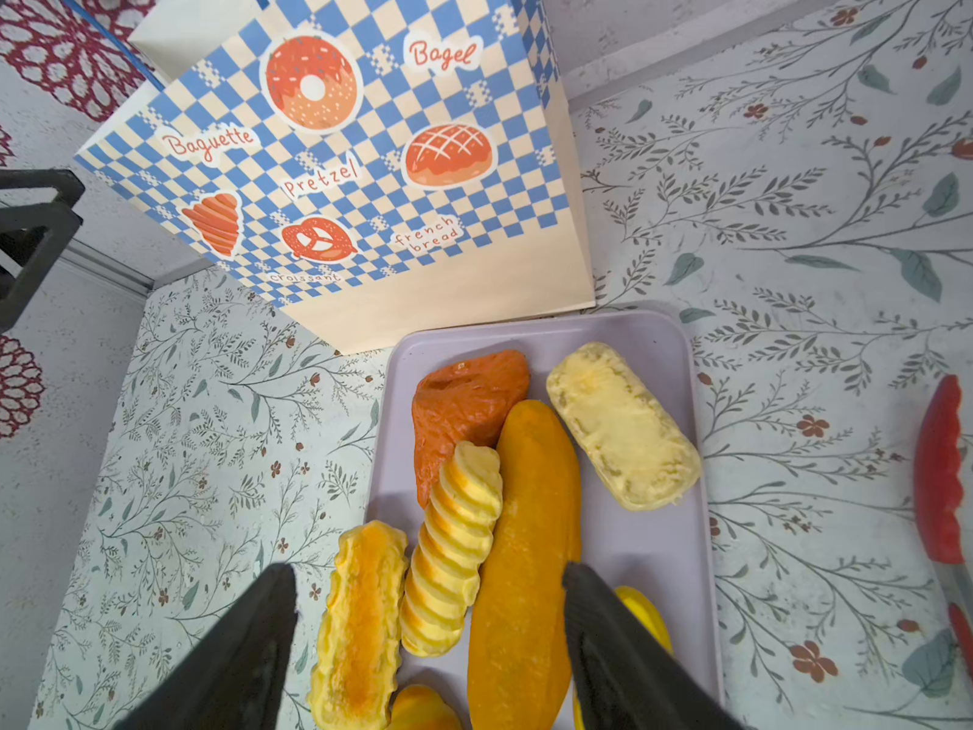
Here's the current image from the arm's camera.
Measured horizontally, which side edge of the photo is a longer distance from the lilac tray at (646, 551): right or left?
Left
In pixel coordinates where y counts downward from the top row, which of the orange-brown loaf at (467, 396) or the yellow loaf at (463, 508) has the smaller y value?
The orange-brown loaf
